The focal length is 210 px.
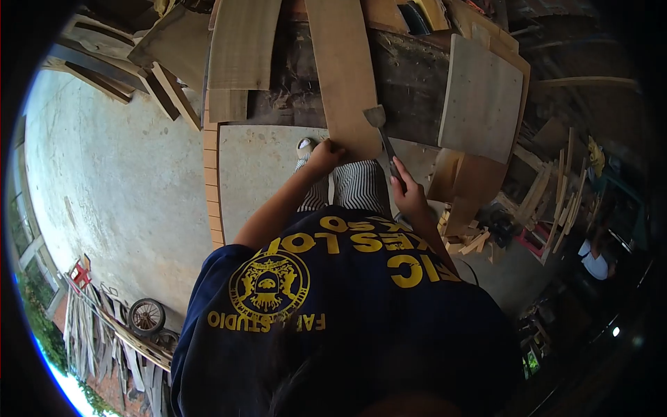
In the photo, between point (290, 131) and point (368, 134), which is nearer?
point (368, 134)

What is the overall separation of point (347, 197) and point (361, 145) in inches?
8.44

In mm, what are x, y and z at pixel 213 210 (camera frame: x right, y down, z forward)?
(-359, 5, 555)

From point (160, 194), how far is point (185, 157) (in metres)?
0.455

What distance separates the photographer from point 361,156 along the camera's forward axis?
0.525 m

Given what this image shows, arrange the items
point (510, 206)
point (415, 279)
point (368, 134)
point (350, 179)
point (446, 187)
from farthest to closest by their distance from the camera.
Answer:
point (510, 206), point (350, 179), point (446, 187), point (368, 134), point (415, 279)

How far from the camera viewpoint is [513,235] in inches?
63.10

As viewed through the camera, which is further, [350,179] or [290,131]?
[290,131]

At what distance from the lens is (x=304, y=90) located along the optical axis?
44.2cm

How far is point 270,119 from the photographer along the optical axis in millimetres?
465

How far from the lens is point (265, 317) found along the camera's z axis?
6.64 inches

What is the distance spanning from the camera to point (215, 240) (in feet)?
2.002

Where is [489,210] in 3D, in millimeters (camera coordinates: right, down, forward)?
(1196, 9, 1345)

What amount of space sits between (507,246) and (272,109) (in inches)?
95.01

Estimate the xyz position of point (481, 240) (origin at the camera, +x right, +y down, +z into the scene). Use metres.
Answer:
(1.342, 0.291, 1.620)

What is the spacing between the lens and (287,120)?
0.469 m

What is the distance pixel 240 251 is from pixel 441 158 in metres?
0.540

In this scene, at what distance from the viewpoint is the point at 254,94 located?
42.5 cm

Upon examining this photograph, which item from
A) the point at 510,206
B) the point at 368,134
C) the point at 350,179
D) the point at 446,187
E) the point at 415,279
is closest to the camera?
the point at 415,279

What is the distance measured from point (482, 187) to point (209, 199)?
0.821 m

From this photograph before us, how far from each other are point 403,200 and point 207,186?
519 mm

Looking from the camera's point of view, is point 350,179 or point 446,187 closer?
point 446,187

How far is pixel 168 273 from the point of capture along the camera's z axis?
1.593m
